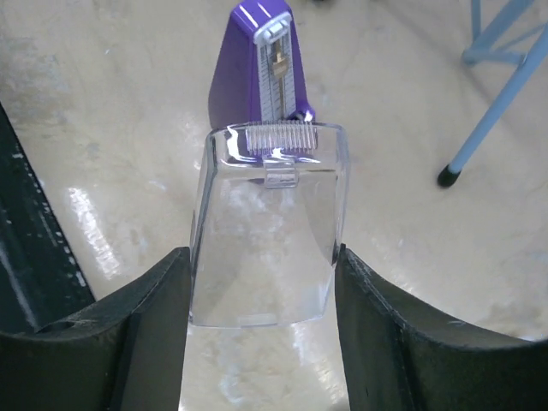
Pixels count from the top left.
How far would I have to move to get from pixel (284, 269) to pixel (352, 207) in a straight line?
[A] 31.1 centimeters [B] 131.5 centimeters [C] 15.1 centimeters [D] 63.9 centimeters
A
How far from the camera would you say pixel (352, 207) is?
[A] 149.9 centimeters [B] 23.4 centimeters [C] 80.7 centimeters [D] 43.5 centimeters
D
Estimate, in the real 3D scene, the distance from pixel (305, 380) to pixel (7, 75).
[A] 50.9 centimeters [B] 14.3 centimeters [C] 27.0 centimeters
A
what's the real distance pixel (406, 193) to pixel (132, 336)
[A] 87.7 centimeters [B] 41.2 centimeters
B
